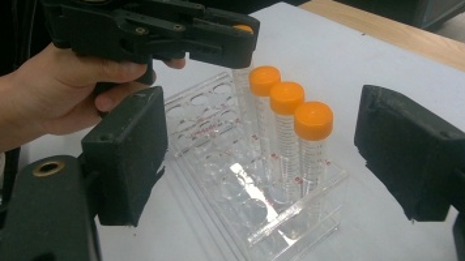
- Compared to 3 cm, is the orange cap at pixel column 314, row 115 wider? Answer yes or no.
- no
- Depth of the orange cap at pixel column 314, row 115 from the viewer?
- 15.1 cm
